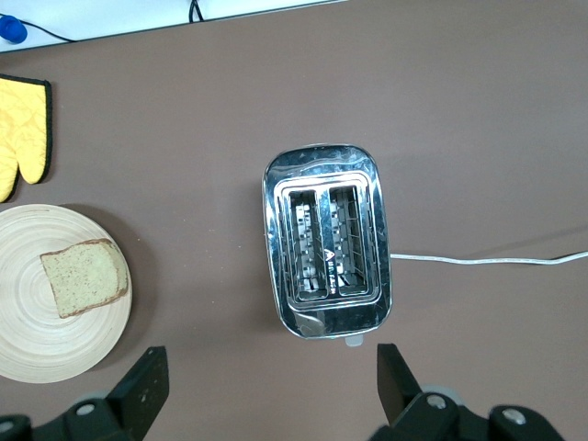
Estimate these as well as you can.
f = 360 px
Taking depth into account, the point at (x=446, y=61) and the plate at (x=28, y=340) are 893 mm apart.
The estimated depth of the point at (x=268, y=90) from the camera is 636 mm.
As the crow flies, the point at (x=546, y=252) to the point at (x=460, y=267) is 158 mm.
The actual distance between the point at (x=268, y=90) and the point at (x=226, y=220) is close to 244 mm.
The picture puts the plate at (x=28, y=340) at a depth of 619 mm.
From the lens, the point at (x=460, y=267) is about 633 mm away.
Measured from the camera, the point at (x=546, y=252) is 633 mm away.
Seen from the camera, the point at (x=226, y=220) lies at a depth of 634 mm.
